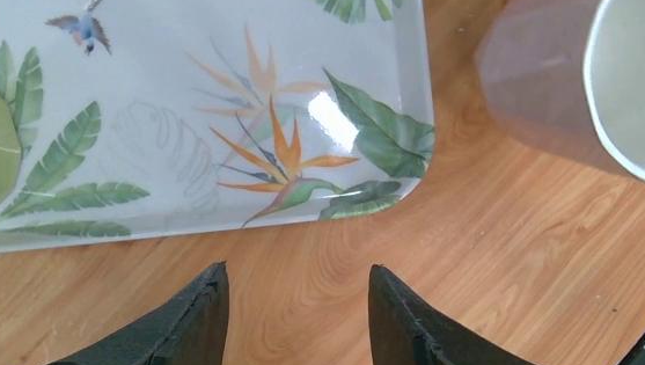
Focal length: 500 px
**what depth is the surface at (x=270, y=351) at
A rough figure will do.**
10 inches

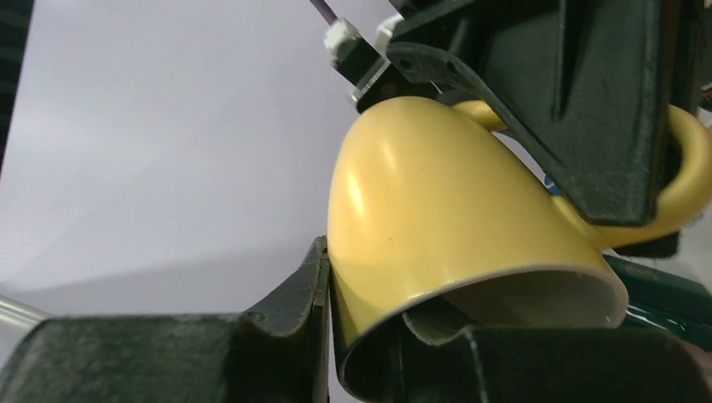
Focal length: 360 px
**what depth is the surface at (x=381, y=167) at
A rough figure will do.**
4 inches

